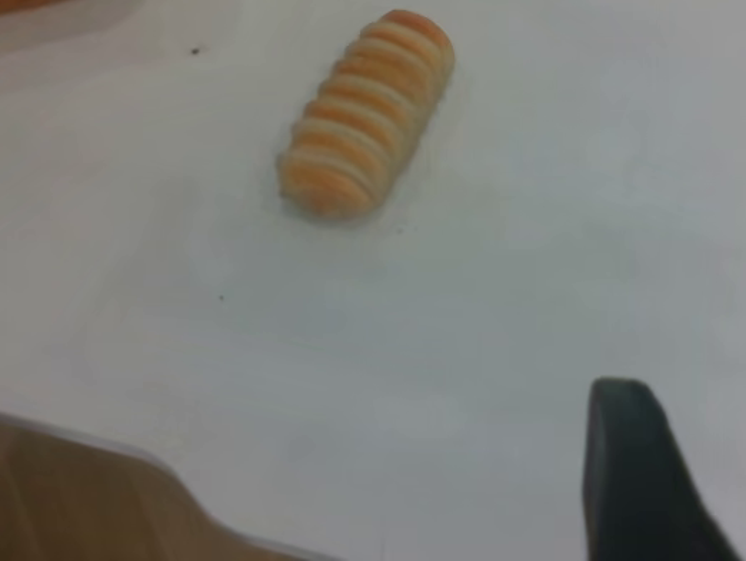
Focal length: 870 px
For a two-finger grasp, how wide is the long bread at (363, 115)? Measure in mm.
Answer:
That'd be about 64 mm.
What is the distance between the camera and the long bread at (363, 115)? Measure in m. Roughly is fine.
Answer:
Depth: 0.48 m.
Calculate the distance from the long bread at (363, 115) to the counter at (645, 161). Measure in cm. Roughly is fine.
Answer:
Estimated: 18 cm.
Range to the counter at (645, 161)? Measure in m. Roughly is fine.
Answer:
About 0.53 m.
